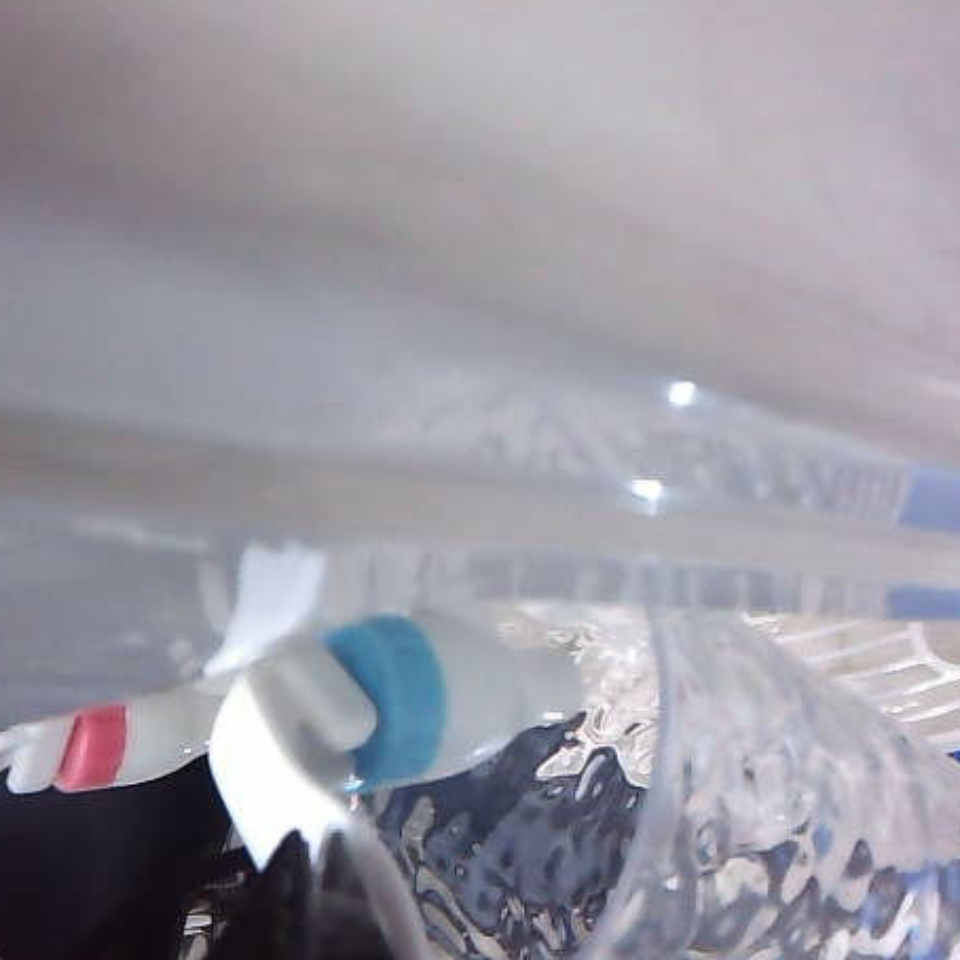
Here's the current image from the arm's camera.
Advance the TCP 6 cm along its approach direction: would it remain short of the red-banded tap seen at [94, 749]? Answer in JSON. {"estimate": true}
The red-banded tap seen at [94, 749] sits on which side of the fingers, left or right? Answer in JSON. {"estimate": "left"}
